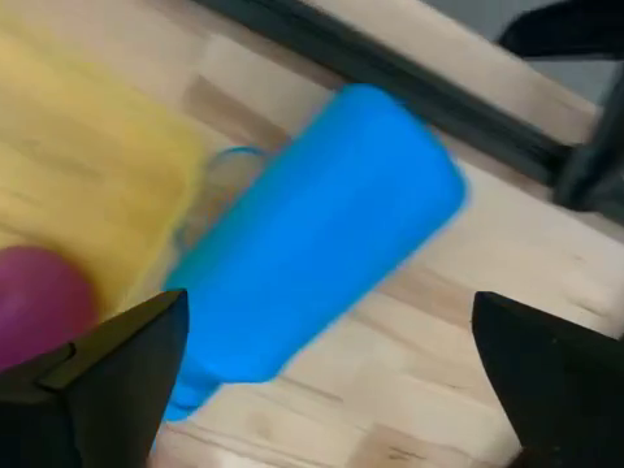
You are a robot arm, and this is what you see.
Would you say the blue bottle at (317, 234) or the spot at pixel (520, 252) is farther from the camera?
The spot at pixel (520, 252).
